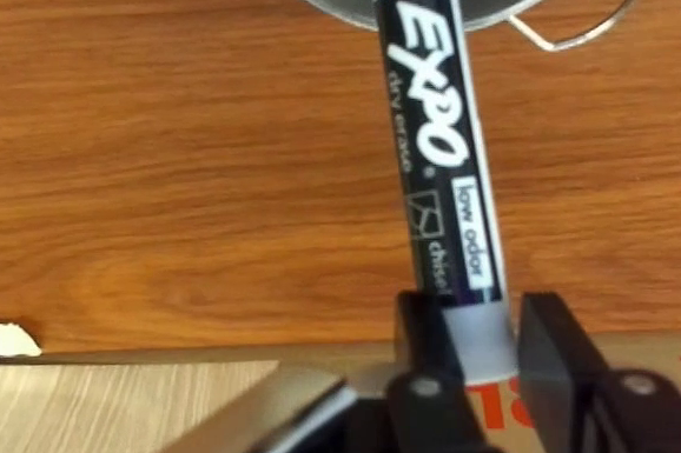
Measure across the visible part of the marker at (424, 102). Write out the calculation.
Real span ~ 1.6 cm
Edges: (391, 108), (472, 95)
Apparent span = sqrt((472 - 391)**2 + (108 - 95)**2) = 82 px
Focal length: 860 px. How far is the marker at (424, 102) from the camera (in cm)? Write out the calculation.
Distance from the camera = focal length * real span / apparent span = 860 * 1.6 / 82 = 16.8 cm
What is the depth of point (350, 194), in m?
0.33
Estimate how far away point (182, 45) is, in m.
0.30
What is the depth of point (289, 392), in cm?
12.6
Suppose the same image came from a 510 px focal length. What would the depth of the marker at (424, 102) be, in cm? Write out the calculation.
Distance from the camera = focal length * real span / apparent span = 510 * 1.6 / 82 = 10.0 cm
